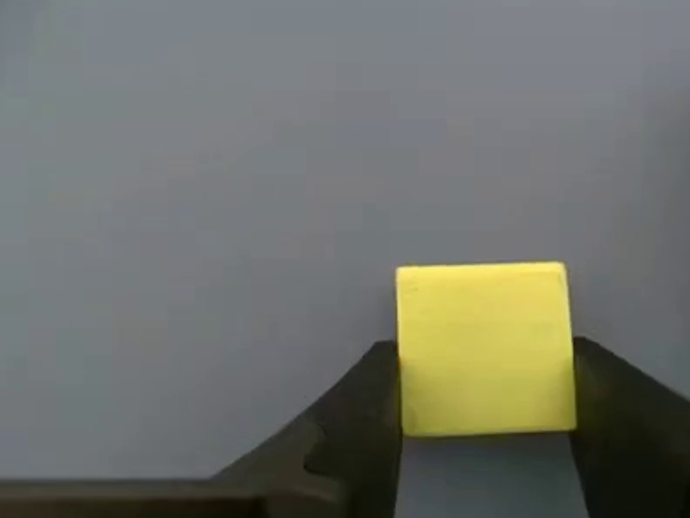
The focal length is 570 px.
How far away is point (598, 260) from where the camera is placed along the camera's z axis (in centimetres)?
11.1

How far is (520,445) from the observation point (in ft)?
0.35

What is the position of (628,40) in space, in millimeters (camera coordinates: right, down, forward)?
(63, -49, 120)

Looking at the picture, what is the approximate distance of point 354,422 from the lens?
0.07 meters

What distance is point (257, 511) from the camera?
0.04m

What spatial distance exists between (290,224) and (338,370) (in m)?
0.03

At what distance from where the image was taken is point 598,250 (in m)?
0.11

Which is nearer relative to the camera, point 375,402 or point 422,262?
point 375,402

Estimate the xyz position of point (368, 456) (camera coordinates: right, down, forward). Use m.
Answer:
(0.003, 0.024, 0.070)

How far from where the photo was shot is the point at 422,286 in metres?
0.10

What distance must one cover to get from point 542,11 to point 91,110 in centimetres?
10.2

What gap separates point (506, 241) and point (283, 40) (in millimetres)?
67

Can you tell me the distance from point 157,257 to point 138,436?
0.117 feet

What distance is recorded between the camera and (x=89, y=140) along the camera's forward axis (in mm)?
130

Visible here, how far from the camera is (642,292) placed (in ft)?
0.35

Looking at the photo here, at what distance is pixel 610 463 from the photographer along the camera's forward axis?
0.07 m

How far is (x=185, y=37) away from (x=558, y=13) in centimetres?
8.4

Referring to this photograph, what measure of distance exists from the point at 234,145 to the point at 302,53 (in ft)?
0.08

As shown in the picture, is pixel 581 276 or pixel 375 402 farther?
pixel 581 276

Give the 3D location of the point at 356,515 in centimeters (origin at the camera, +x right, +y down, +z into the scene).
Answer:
(0.1, 3.0, 6.5)
